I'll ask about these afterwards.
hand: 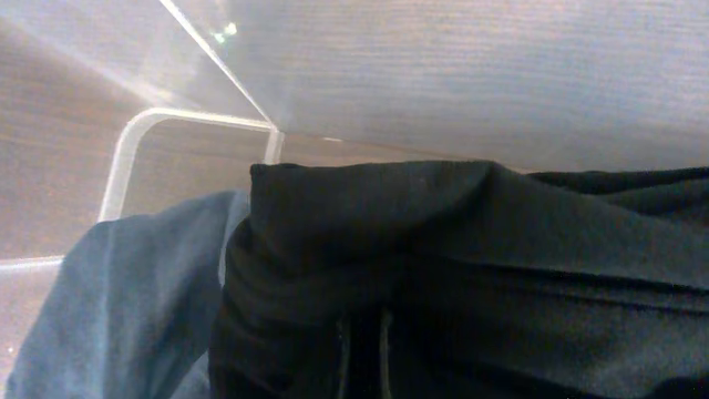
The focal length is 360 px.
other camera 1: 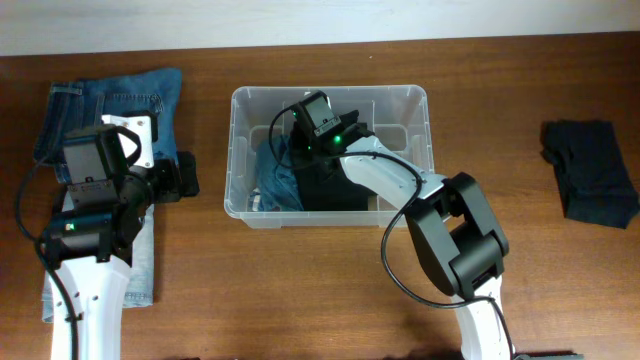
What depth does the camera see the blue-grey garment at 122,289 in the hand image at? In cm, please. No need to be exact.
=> 11cm
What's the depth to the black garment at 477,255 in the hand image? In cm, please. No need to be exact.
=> 8cm
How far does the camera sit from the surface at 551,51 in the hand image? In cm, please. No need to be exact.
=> 14cm
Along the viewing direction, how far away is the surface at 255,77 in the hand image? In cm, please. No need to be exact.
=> 17cm
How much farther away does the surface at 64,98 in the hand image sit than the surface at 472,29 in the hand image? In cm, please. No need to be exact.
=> 4cm
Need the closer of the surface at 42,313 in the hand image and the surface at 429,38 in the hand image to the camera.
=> The surface at 42,313 in the hand image
